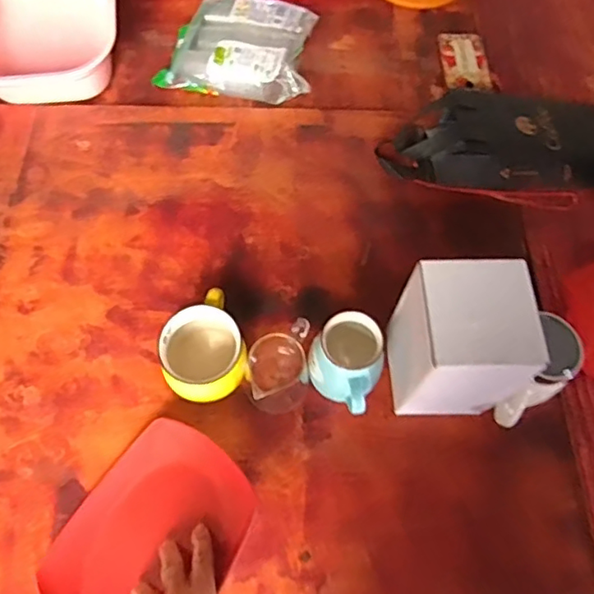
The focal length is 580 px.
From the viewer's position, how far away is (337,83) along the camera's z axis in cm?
91.5

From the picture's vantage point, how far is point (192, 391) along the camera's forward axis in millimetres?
661

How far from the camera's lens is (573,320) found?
710 mm

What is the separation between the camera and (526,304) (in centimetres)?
53.7

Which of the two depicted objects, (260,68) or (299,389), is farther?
(260,68)

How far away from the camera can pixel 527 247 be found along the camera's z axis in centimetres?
78.8

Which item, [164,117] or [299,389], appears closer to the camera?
[299,389]

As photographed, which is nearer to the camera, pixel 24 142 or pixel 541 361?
pixel 541 361

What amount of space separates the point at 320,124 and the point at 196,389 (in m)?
0.45

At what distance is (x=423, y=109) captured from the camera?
34.96 inches

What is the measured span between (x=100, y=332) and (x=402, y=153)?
483 millimetres

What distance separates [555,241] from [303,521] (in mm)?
477

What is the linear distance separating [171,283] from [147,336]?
7.5 cm

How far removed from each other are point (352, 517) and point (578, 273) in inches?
16.40

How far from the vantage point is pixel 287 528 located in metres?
0.65

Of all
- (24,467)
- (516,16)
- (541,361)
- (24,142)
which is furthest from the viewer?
(516,16)

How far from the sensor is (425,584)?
639 mm

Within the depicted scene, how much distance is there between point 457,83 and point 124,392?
2.194 feet

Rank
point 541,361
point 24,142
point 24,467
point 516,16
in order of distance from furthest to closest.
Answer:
point 516,16 → point 24,142 → point 24,467 → point 541,361

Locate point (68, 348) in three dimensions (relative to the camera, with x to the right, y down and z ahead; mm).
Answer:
(-276, 60, 718)

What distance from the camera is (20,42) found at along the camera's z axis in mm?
867

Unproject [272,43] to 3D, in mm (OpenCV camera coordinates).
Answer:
(-39, -395, 869)

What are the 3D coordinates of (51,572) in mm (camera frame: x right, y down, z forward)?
(-239, 265, 599)
